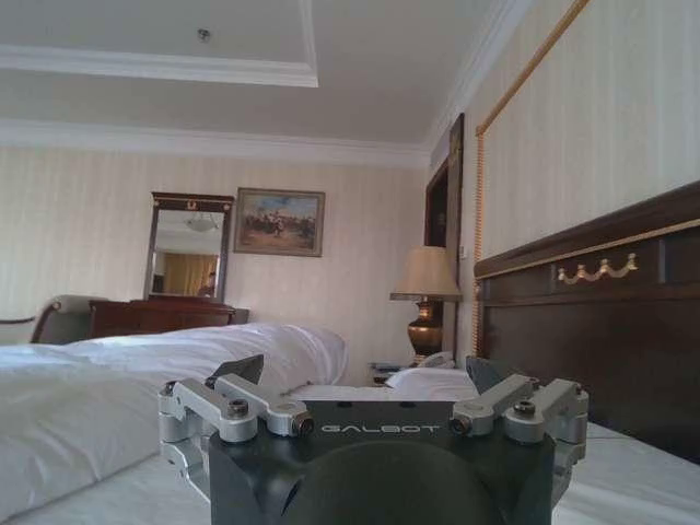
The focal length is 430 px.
<question>Pick the nearer of the point at <208, 343> and the point at <452, 164>.</question>
<answer>The point at <208, 343>.</answer>
<question>Is the point at <545, 146> at less than 80 centimeters from the camera? Answer yes or no.</question>
<answer>No.</answer>
<question>Which one is farther, camera-wise: the point at <31, 326> or the point at <585, 358>?</question>
<answer>The point at <31, 326>.</answer>
